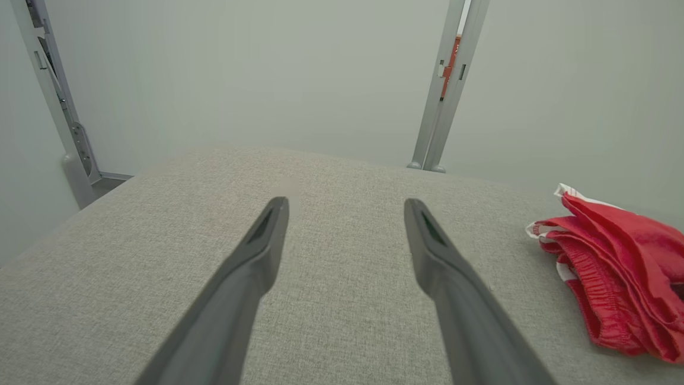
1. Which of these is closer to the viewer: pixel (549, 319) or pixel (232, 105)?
pixel (549, 319)
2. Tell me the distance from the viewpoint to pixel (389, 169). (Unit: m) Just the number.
0.448
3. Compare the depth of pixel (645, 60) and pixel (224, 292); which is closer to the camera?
pixel (224, 292)
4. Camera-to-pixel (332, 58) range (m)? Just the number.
0.687
